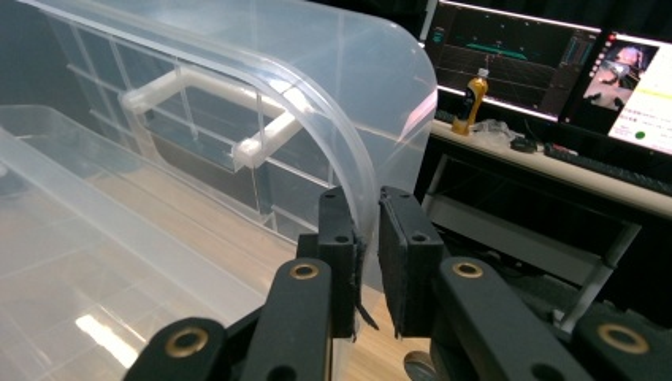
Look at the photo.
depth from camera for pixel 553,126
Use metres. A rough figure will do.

About 1.39 metres

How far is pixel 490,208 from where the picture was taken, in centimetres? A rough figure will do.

About 179 centimetres

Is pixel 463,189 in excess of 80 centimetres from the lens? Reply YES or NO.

YES

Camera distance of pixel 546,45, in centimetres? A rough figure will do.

About 129 centimetres

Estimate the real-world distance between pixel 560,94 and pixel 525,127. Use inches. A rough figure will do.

About 7 inches

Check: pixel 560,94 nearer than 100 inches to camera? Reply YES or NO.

YES

